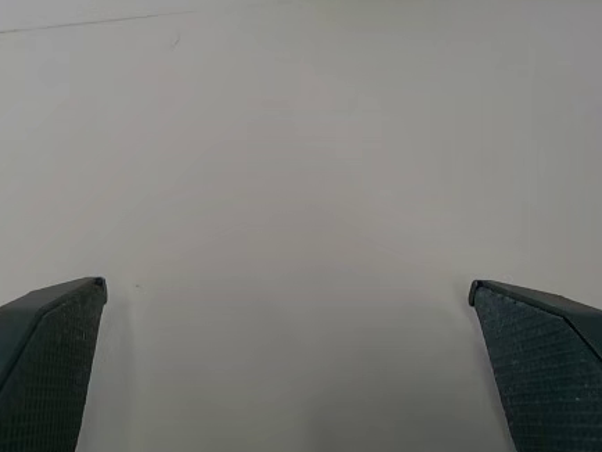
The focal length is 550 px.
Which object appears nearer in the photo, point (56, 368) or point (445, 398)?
point (56, 368)

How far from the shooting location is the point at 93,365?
99mm

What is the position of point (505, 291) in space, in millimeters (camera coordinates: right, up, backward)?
(33, -11, -92)

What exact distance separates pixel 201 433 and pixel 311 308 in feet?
0.106

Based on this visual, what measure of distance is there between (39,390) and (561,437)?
68 mm

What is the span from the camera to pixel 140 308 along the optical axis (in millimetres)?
108

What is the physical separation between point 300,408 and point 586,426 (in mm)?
45

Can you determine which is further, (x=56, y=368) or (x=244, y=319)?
(x=244, y=319)

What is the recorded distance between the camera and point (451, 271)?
0.116 meters

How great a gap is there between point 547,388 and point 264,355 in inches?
1.85

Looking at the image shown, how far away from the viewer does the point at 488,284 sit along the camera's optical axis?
95mm

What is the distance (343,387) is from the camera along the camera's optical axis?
0.325 feet

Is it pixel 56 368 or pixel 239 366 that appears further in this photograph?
pixel 239 366

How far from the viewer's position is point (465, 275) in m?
0.116

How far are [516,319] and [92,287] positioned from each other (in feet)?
0.228

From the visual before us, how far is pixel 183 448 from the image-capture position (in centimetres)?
8.8

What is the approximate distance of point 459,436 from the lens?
0.093 m

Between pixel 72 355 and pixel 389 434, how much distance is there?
54 mm

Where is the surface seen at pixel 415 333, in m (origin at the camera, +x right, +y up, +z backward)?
(0.022, -0.021, -0.107)

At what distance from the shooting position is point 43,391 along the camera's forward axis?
0.223 feet

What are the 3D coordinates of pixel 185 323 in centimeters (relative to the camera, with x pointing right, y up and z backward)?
(-2.3, -1.9, -10.6)
